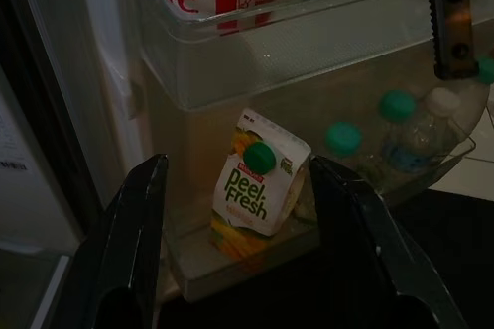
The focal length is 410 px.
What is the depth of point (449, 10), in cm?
15.1
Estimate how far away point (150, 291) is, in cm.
7.9
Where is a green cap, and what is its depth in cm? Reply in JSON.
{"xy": [259, 158], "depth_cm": 32.0}
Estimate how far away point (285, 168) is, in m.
0.317
